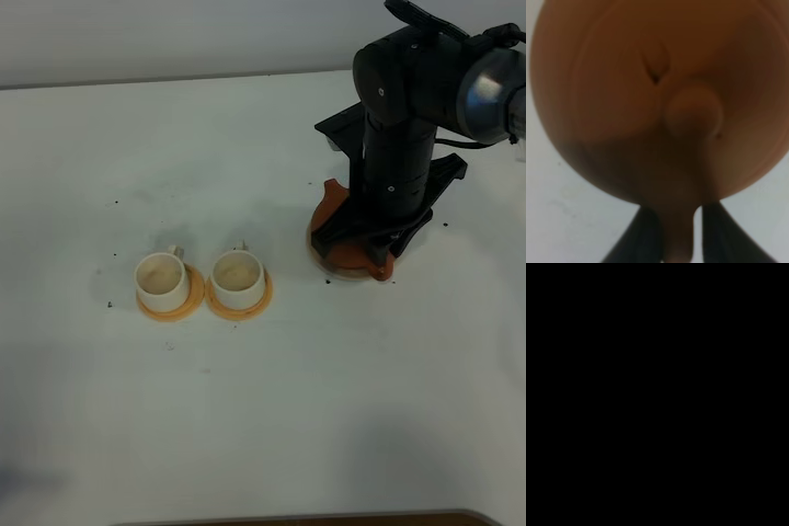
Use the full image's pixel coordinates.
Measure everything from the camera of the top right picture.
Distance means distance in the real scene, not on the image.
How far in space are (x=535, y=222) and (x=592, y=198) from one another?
0.033m

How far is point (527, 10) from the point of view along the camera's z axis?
0.452 feet

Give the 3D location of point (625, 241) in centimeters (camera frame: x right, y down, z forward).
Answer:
(-0.9, 3.0, 9.1)

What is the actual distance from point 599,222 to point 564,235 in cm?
2.1

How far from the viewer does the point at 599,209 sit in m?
0.174

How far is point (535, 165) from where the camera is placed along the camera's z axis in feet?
0.538

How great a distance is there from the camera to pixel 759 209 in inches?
6.86

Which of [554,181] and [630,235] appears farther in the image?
[554,181]

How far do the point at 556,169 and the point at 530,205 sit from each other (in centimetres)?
2.6

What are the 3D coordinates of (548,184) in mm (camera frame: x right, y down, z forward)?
(-54, 26, 168)

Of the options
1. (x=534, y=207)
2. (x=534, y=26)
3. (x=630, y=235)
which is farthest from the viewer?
(x=534, y=207)

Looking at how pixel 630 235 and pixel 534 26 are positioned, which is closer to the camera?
pixel 630 235

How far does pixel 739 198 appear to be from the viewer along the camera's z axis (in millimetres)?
172

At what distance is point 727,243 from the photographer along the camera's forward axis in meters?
0.091

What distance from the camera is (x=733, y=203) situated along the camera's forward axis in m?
0.173

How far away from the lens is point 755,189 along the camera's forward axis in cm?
16.9
